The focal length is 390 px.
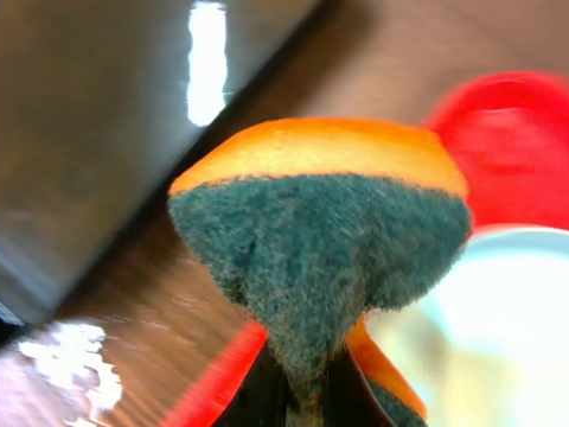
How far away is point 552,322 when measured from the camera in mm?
182

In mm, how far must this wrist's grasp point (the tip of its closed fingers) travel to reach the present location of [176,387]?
126

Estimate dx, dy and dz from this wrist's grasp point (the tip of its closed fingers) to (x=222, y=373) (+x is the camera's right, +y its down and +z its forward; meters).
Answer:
(-0.036, 0.045, 0.098)

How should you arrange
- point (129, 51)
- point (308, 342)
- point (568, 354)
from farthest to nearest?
1. point (129, 51)
2. point (568, 354)
3. point (308, 342)

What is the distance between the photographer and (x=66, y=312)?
0.664 ft

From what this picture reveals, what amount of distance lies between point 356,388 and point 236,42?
195 mm

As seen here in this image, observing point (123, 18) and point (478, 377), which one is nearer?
point (478, 377)

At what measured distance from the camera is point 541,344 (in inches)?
7.13

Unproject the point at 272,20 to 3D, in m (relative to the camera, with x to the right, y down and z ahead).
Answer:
(-0.006, -0.105, 0.211)

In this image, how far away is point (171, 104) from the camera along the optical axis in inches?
8.24

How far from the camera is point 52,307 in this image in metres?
0.20

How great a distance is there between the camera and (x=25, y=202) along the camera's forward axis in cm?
20.8

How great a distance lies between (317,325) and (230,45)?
18.1 cm

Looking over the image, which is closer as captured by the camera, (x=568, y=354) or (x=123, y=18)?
(x=568, y=354)

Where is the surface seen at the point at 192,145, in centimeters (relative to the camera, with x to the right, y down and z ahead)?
(-4.8, -3.6, 20.5)

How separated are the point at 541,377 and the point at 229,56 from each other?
229 mm

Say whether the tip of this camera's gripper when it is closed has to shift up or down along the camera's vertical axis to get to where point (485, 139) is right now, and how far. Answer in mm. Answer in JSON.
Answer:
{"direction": "up", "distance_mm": 73}

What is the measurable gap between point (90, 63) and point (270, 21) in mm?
101

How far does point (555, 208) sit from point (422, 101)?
0.09 meters

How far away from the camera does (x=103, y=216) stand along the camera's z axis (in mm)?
204

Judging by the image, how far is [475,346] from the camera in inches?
7.21

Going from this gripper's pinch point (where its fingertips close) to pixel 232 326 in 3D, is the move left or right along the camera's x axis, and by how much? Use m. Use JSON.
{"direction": "left", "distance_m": 0.031}

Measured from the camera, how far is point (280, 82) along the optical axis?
0.21 m

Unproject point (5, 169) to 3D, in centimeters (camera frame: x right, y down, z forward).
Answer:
(-14.7, -2.3, 21.2)

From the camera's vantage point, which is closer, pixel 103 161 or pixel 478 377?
pixel 478 377

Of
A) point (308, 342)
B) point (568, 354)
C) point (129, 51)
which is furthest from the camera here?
point (129, 51)

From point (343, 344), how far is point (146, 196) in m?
0.15
